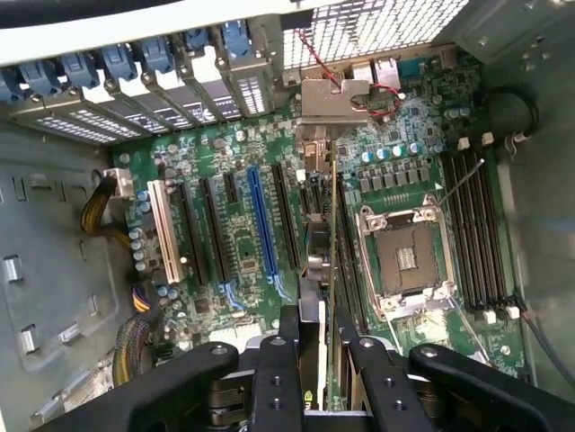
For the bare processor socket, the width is 76 millimetres.
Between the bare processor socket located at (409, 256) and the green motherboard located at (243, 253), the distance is 143 millimetres.
